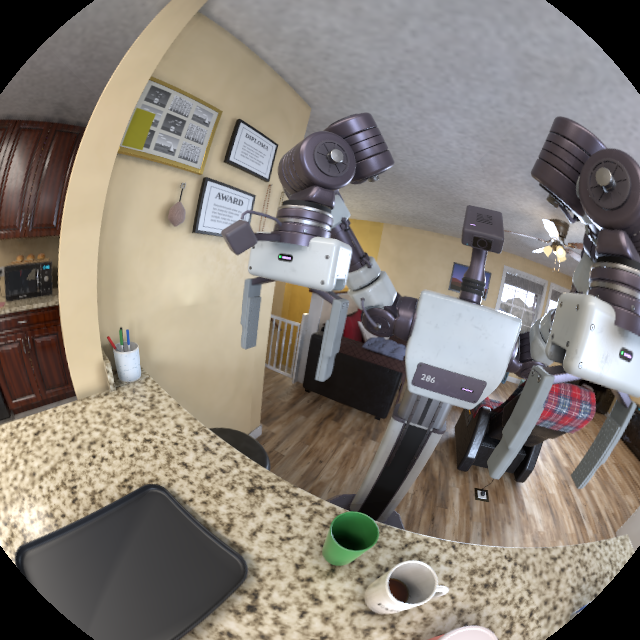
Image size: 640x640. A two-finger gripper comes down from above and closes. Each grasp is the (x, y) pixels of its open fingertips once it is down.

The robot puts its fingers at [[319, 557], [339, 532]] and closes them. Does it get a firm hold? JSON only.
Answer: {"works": true}

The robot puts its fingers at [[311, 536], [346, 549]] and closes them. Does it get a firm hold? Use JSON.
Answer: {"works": false, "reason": "slips"}

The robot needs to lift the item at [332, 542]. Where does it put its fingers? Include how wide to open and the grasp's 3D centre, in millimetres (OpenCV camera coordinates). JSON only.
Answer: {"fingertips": [[327, 529], [358, 564]], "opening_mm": 78, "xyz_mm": [34, 341, 236]}

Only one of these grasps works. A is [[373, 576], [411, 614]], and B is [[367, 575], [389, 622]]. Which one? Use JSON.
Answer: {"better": "A", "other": "slips"}

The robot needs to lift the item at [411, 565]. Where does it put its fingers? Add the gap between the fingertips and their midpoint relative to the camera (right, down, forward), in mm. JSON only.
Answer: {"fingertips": [[375, 577], [397, 614]], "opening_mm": 90, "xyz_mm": [106, 444, 175]}

